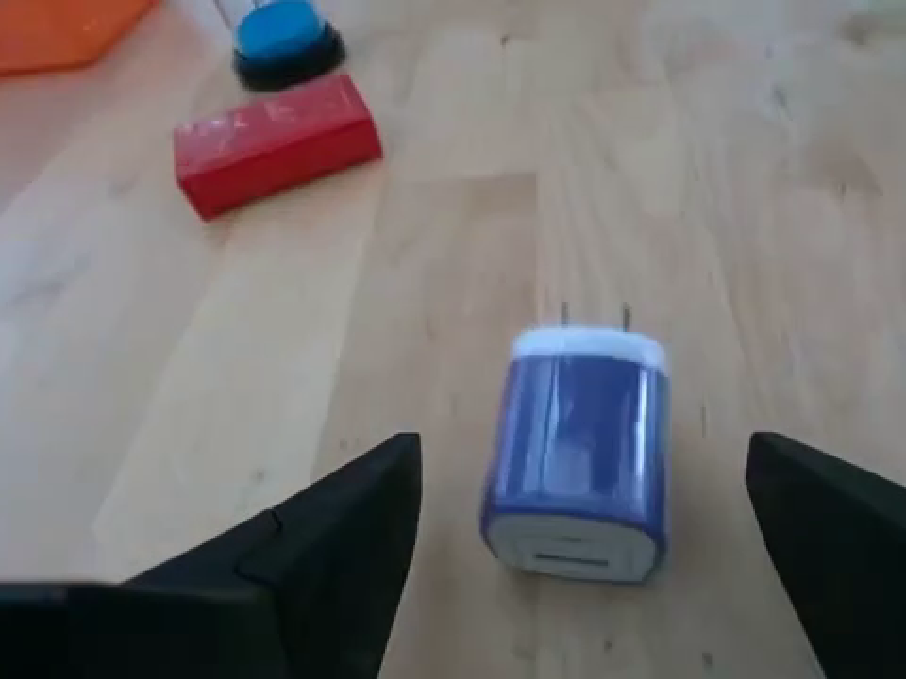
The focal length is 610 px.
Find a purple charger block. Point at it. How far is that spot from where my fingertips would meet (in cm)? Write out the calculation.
Where the fingertips would meet: pixel (582, 452), depth ≈ 11.0 cm
Purple charger block: pixel (576, 453), depth ≈ 9.1 cm
Ahead = object depth - fingertip depth = 9.1 - 11.0 = -1.9 cm
Right of the fingertips ≈ -0.3 cm
Down from the fingertips ≈ -0.3 cm
Straight-line distance = √(ahead² + right² + down²) = √((-1.9)² + (-0.3)² + (-0.3)²) = 1.9 cm
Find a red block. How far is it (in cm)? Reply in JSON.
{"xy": [276, 144], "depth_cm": 18.7}
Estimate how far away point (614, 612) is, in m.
0.103
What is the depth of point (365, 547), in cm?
7.9
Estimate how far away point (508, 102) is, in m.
0.213
